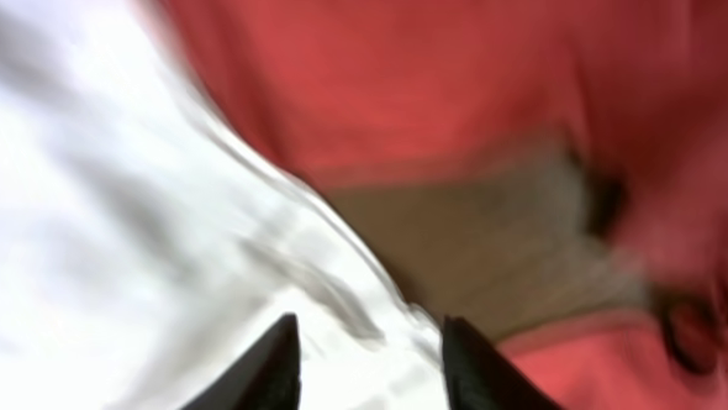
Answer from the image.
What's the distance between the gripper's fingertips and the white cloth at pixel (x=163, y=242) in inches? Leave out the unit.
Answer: 4.9
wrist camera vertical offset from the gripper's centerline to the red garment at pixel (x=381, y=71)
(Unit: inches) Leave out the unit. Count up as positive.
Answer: 1.8
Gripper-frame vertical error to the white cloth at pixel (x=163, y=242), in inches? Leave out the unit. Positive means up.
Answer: -1.0
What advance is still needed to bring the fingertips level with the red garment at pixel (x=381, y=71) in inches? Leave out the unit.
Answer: 3.7
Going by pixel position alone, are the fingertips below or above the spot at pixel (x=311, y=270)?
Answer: below
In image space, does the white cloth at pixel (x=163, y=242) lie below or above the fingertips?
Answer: above
